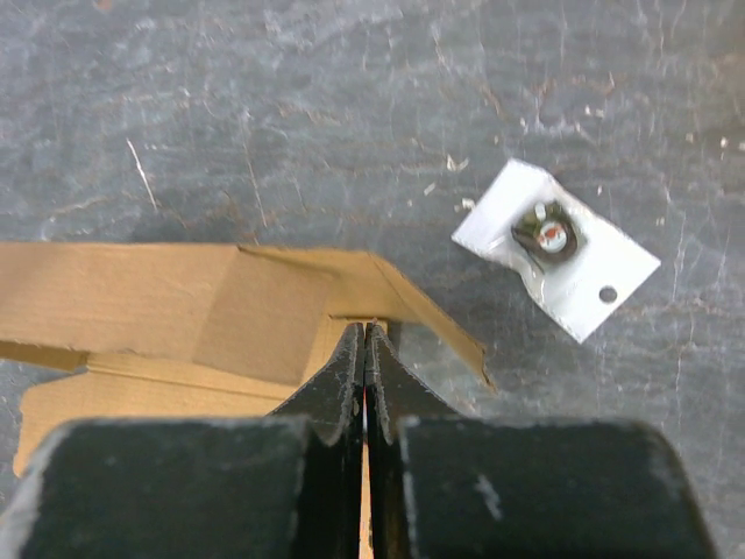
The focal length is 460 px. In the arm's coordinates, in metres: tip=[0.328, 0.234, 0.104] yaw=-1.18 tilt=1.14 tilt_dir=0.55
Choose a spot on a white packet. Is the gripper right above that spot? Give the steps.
White packet: at (609, 262)
Where the gripper would land: (423, 353)
Offset right in the picture ≈ 0.091 m
Offset up in the picture ≈ 0.037 m
Picture right, in the arm's axes = (cos(yaw), sin(yaw)) = (cos(-1.18), sin(-1.18)) = (0.381, -0.925)
Picture up, in the arm's axes = (-sin(yaw), cos(yaw)) = (0.925, 0.381)
Move = offset right · picture right + offset up · picture up = 0.091 · (0.381, -0.925) + 0.037 · (0.925, 0.381) = (0.069, -0.070) m
Goal = tip + move = (0.328, 0.234) + (0.069, -0.070) = (0.397, 0.164) m
Distance to move = √(0.069² + (-0.070)²) = 0.098 m
Lined up (within 0.02 m)? 0.098 ≥ 0.02, so no
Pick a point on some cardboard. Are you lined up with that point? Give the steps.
Cardboard: at (175, 328)
Where the gripper would land: (423, 353)
Offset right in the picture ≈ -0.068 m
Offset up in the picture ≈ 0.004 m
Picture right, in the arm's axes = (cos(yaw), sin(yaw)) = (cos(-1.18), sin(-1.18)) = (0.381, -0.925)
Picture up, in the arm's axes = (-sin(yaw), cos(yaw)) = (0.925, 0.381)
Move = offset right · picture right + offset up · picture up = -0.068 · (0.381, -0.925) + 0.004 · (0.925, 0.381) = (-0.022, 0.064) m
Goal = tip + move = (0.328, 0.234) + (-0.022, 0.064) = (0.306, 0.298) m
Distance to move = √((-0.022)² + 0.064²) = 0.068 m
Lined up (within 0.02 m)? 0.068 ≥ 0.02, so no
